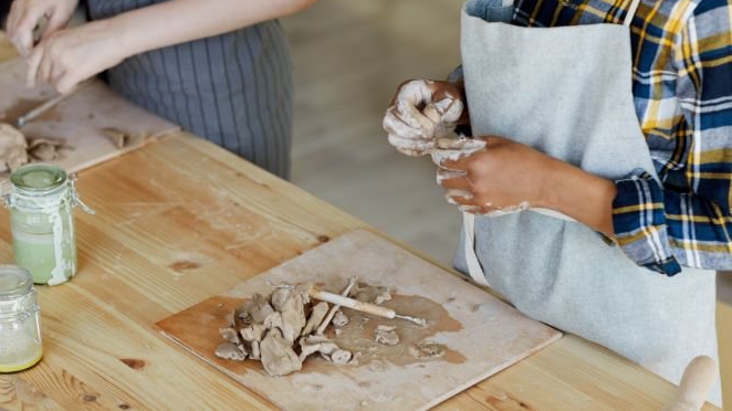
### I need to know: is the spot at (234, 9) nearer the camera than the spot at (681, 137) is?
nope

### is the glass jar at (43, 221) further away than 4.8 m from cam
nope

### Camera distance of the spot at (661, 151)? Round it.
2.0 m

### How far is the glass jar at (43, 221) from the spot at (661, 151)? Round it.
0.7 m

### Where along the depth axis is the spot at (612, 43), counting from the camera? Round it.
2.0 m

